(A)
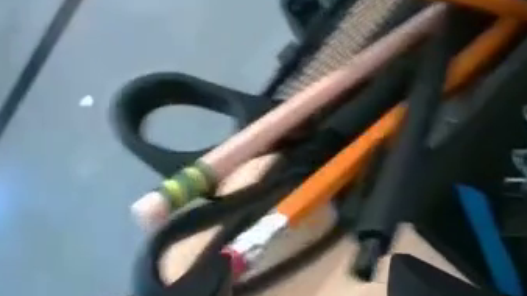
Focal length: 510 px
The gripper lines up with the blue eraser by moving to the right.
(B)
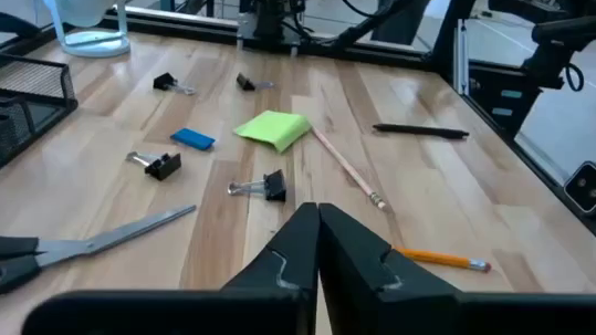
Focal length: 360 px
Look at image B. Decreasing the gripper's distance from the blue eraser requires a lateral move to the left.
